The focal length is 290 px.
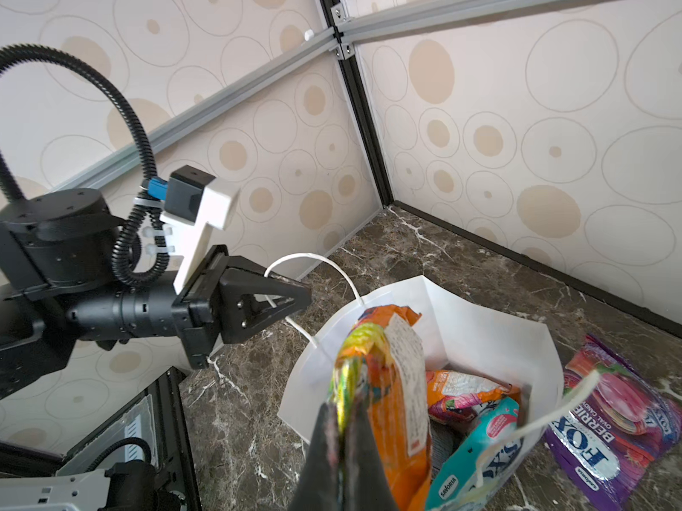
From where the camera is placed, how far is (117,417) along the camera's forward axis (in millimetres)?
678

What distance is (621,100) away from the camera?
34.3cm

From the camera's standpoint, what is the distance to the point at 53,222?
194 millimetres

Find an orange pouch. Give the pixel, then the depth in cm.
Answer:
[461, 385], 34.1 cm

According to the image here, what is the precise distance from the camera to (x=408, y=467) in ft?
0.337

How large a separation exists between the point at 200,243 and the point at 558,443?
1.543 feet

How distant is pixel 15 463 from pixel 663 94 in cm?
119.5

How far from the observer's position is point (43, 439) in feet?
2.050

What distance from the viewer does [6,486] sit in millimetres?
333

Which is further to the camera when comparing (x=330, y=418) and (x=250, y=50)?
(x=250, y=50)

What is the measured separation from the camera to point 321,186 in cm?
76.5

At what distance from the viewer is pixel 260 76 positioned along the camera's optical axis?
0.556 metres

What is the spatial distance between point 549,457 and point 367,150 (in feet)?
2.263

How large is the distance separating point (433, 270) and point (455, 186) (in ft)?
0.608

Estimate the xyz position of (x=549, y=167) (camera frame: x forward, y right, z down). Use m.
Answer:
(0.460, 0.336, -0.133)

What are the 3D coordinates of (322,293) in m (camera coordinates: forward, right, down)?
(0.705, -0.044, 0.087)

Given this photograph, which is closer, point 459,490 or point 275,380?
point 459,490

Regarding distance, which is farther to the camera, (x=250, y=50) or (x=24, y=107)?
(x=250, y=50)
